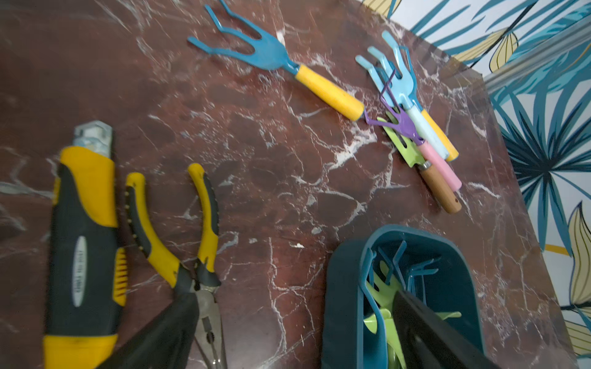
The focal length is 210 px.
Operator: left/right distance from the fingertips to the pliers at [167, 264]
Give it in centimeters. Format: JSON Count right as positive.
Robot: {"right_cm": -9.3}
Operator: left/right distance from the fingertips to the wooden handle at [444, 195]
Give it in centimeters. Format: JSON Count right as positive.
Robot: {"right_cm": 23.6}
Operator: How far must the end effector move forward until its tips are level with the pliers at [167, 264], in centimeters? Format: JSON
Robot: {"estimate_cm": 4.7}
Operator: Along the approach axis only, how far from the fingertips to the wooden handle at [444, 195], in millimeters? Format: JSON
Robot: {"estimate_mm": 222}
